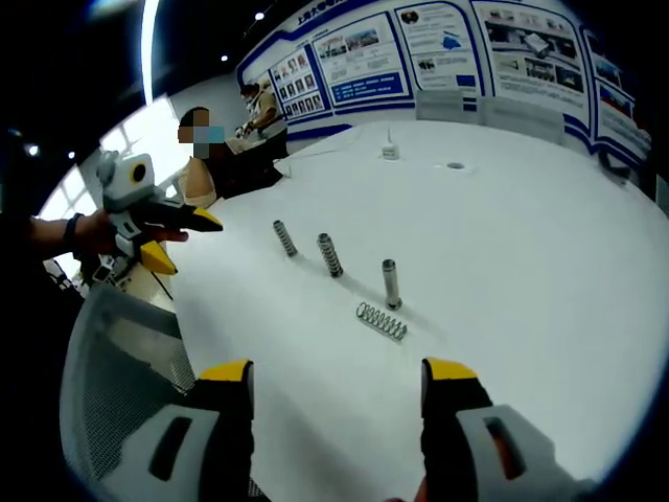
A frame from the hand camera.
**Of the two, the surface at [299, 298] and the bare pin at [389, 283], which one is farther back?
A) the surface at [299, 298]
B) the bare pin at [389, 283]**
A

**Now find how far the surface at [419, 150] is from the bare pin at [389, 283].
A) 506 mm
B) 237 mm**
A

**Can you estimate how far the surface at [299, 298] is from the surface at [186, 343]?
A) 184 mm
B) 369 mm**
A

